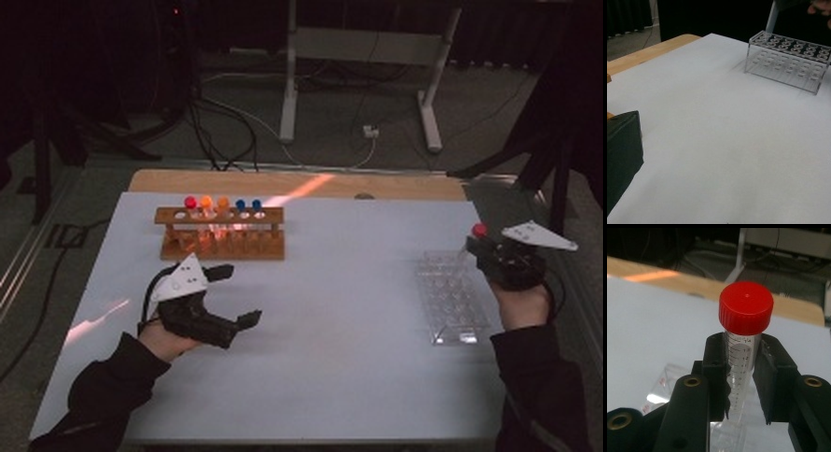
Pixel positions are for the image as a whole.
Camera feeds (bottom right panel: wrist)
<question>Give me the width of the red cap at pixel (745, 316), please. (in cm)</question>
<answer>approx. 1.6 cm</answer>
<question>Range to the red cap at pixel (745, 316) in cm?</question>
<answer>approx. 6.0 cm</answer>
